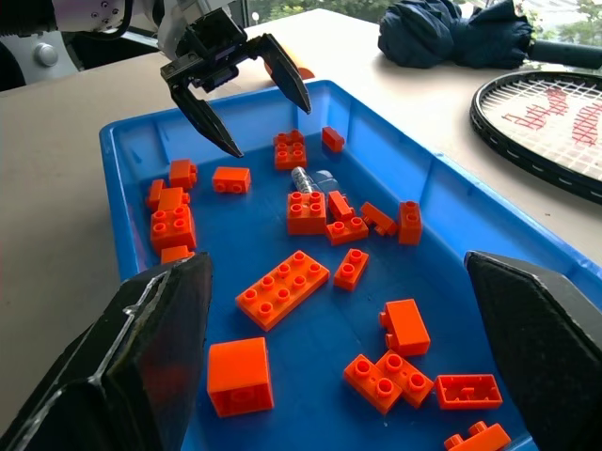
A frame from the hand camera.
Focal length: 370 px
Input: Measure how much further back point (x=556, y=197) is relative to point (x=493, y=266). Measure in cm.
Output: 24.3
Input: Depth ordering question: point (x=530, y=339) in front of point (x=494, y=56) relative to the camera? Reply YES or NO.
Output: YES
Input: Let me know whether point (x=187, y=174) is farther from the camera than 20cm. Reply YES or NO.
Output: YES
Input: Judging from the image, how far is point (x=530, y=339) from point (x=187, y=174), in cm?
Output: 30.5
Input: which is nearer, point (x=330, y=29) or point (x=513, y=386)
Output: point (x=513, y=386)
